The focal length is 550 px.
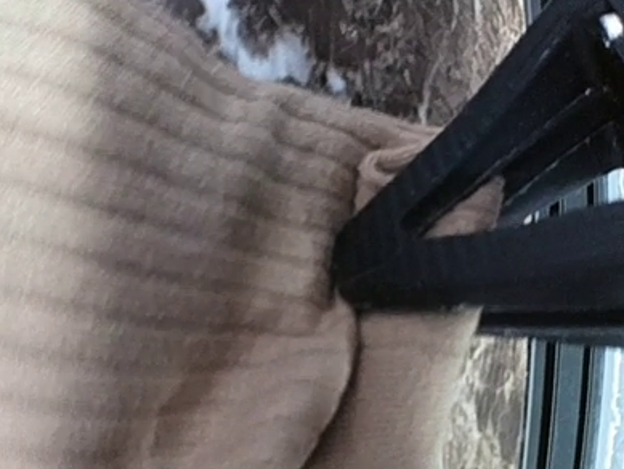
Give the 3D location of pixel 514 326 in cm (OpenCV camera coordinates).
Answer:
(3.2, 1.4, 8.2)

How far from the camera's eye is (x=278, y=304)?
3.79 inches

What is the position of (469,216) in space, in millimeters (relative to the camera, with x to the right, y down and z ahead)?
(27, -3, 91)

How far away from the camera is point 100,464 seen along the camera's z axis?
0.08 meters

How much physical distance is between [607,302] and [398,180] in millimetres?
42

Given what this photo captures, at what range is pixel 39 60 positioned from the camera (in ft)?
0.23

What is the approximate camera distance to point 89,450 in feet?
0.24

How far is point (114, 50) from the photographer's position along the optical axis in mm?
79

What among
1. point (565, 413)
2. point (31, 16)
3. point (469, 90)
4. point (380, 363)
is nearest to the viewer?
point (31, 16)

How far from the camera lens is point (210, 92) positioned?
93mm

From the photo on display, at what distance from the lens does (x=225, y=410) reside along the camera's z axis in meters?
0.09

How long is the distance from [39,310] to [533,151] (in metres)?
0.08

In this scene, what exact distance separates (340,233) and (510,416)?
0.09 metres

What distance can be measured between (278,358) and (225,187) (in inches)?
1.21

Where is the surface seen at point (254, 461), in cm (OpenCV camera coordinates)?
(-1.0, 3.8, 8.6)

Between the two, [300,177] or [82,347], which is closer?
[82,347]

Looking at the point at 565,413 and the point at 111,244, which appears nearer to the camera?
the point at 111,244

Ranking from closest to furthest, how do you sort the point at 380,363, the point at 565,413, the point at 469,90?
the point at 380,363 → the point at 469,90 → the point at 565,413

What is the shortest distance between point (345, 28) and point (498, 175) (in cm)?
4.9

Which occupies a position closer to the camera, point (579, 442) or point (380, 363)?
point (380, 363)

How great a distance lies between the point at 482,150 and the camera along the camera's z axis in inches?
3.49

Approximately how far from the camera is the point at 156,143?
3.30 inches
